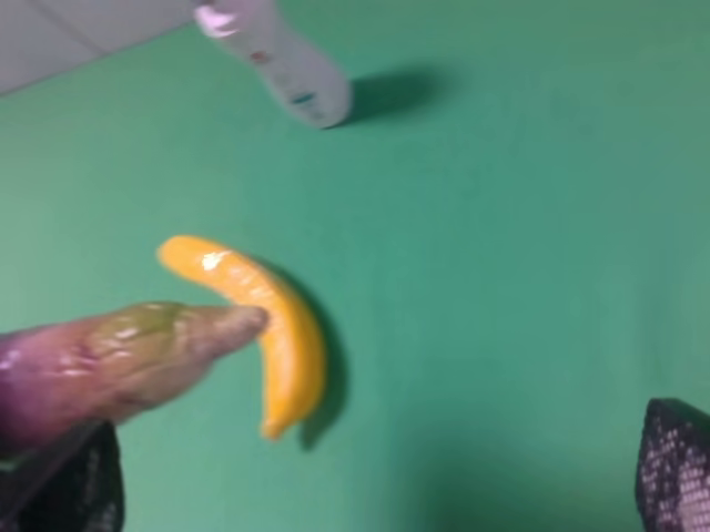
How far forward until the jaws are level with the white bottle at column 282, row 62? Round it. Answer in a sentence. Answer: The white bottle at column 282, row 62 lies ahead of the gripper tips, along the gripper axis, by 36 centimeters.
Can you confirm the jaws are lined up with the white bottle at column 282, row 62 to within 2.9 centimeters? Answer: no
